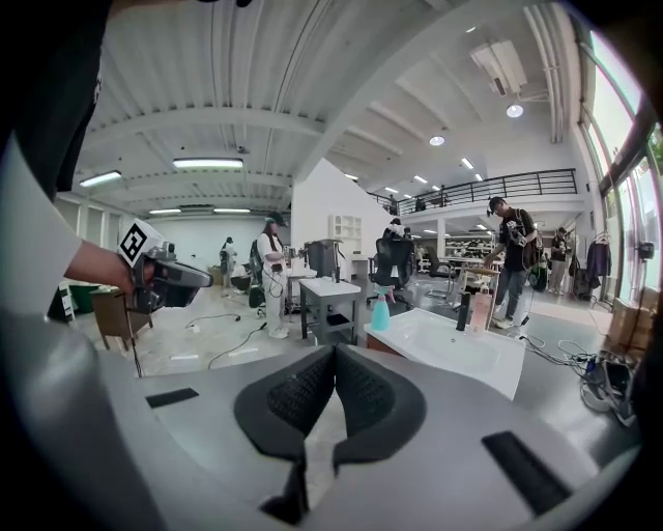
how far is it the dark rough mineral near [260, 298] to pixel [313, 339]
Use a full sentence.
There isn't a dark rough mineral in this view.

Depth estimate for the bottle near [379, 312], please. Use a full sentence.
The range from the camera to the bottle near [379, 312] is 0.67 m.

